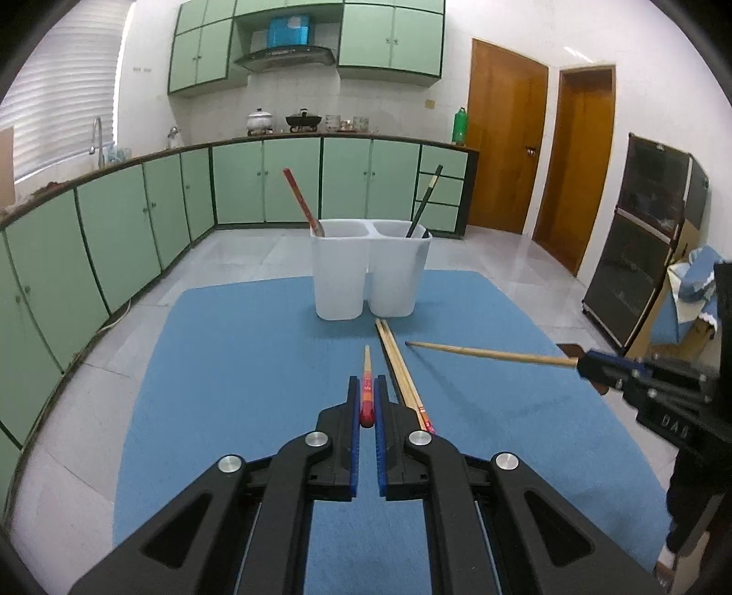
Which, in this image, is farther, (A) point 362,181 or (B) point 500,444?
(A) point 362,181

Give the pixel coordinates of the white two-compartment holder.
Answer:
[371,269]

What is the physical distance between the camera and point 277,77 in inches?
70.89

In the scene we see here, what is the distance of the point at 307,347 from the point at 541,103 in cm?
320.3

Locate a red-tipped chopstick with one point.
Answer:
[366, 366]

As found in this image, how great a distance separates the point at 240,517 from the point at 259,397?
232 millimetres

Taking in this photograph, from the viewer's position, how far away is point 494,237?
7.968 ft

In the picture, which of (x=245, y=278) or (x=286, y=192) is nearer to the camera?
(x=245, y=278)

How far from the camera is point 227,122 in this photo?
6.591 feet

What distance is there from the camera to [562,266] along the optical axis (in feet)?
6.840

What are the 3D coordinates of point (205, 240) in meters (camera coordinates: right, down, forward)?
(-1.281, -0.562, 1.924)

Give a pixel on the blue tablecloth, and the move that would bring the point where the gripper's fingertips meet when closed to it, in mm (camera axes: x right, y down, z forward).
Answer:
(238, 366), offset (-145, 29, 163)

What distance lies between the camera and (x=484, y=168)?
232.5 cm

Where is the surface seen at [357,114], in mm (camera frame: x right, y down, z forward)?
(-72, -1747, 2062)

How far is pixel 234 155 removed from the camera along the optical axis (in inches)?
70.22

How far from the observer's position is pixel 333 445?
0.075 metres

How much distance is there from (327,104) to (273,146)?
738 mm

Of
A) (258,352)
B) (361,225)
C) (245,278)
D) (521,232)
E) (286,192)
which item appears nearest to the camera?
(258,352)

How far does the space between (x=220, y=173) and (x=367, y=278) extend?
7.164 ft

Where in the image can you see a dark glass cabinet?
[640, 256]

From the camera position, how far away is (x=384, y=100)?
1983mm
